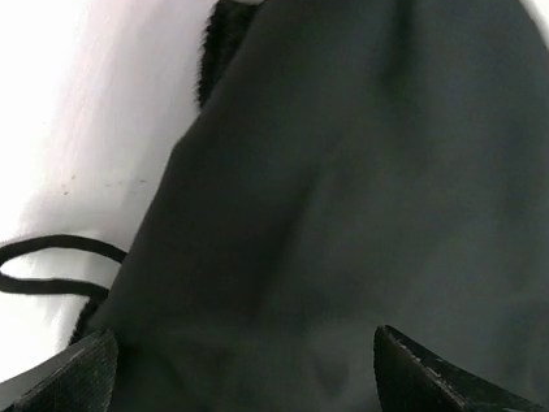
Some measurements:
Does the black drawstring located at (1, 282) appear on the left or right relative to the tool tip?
Left.
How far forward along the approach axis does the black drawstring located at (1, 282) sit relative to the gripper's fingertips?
~30 mm.
